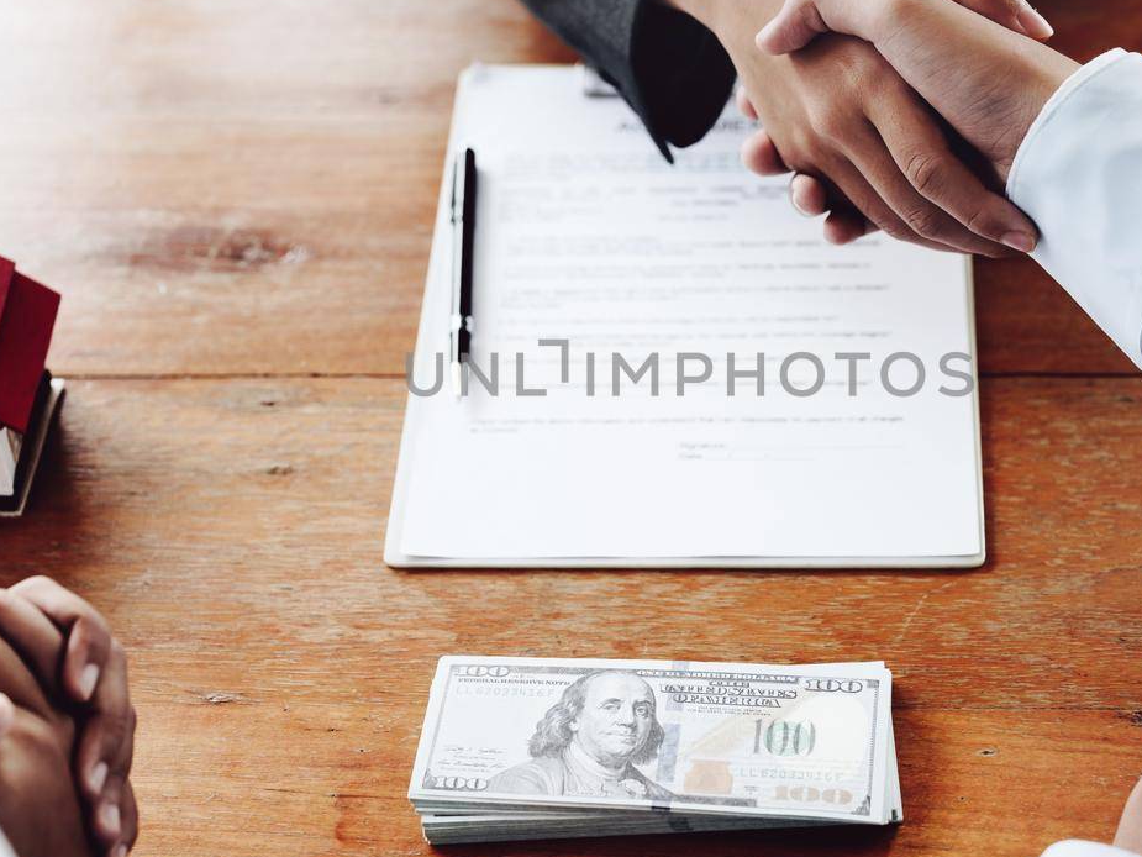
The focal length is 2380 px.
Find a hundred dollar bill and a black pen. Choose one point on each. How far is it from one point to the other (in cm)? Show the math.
Hundred dollar bill: pixel (652, 740), depth ≈ 78.4 cm
Black pen: pixel (463, 253), depth ≈ 95.8 cm
Offset across the image ≈ 18.6 cm
Depth offset = 95.8 − 78.4 = 17.4 cm
Total distance = √(offset across the image² + depth offset²) = √(18.6² + 17.4²) = 25.5 cm
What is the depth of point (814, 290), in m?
0.954
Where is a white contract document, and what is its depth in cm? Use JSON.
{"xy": [675, 362], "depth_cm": 92.5}
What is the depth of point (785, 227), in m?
0.985
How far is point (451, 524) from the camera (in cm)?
86.5
